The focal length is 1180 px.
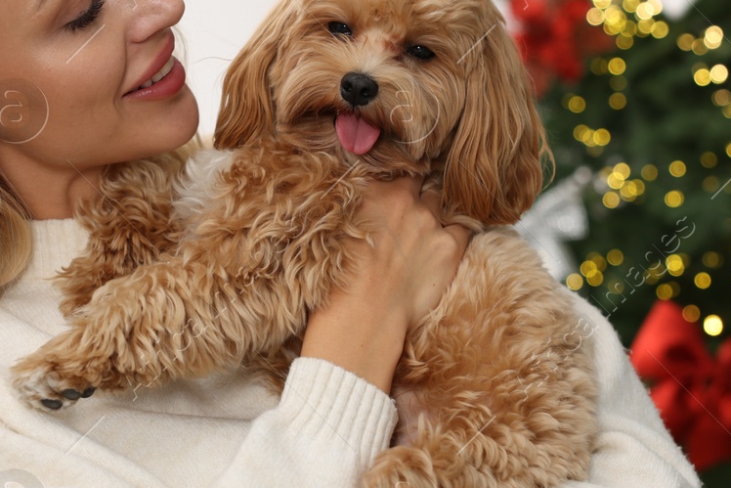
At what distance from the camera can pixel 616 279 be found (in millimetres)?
3243

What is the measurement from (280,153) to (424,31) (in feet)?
0.92

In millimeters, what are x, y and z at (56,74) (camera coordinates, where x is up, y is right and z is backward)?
(242, -439, -1657)

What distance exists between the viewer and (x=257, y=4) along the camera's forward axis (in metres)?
4.32

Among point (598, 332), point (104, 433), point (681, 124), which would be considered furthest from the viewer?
point (681, 124)

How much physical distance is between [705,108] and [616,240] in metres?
0.40

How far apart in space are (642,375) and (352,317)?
1.68 m

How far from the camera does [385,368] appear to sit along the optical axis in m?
1.67

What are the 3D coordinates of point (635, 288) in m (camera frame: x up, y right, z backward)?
(-0.12, 0.72, -3.29)

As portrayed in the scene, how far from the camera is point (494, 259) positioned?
1.85m

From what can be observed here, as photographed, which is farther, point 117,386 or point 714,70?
point 714,70

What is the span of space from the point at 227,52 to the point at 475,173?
8.65 ft

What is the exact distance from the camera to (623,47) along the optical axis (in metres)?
3.27

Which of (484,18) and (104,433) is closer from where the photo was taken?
(104,433)

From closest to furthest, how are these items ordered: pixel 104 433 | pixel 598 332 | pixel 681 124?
pixel 104 433
pixel 598 332
pixel 681 124

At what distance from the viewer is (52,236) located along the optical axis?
1790mm

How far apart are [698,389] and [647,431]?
1374 mm

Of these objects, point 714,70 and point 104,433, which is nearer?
point 104,433

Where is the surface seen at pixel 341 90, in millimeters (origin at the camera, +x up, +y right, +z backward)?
(224, -37, -1756)

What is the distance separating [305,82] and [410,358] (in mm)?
443

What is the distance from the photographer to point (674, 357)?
314 centimetres

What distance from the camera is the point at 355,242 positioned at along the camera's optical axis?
1773 mm

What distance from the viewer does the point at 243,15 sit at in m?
4.34
